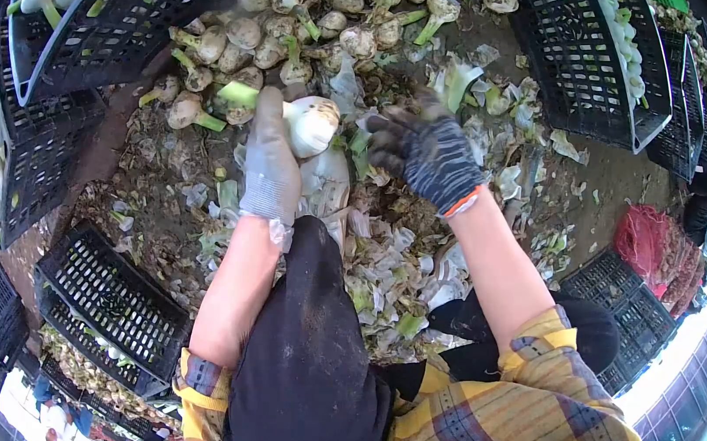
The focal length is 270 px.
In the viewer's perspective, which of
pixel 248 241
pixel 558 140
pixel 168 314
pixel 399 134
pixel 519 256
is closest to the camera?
pixel 248 241

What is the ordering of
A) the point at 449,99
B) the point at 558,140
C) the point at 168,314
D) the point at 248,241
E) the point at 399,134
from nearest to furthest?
1. the point at 248,241
2. the point at 399,134
3. the point at 449,99
4. the point at 558,140
5. the point at 168,314

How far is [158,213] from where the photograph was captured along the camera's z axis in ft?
1.609

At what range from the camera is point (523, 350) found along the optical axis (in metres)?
0.223

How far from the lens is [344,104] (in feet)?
1.294

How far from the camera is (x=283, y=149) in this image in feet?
0.747

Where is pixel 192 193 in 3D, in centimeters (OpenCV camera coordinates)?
(-32.0, -5.5, 46.9)

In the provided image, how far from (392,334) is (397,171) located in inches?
13.85

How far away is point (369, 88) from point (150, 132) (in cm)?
44.0

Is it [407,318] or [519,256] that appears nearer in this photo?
[519,256]

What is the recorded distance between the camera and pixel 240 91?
210 millimetres

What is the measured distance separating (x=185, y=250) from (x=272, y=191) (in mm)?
445

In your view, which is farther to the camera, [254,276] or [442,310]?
[442,310]

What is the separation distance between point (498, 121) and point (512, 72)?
0.115 m

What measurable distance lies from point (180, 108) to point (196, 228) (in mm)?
264

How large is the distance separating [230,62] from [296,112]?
207mm

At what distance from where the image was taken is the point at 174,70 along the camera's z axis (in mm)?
349

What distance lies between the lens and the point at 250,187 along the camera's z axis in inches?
9.27

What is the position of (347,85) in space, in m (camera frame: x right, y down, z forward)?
(-0.008, -0.207, 0.374)

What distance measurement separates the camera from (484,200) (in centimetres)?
25.6

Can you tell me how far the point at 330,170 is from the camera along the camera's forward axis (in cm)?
42.4

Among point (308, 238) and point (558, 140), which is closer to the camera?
point (308, 238)

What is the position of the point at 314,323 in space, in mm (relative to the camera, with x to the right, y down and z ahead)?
(-34, 89, 218)
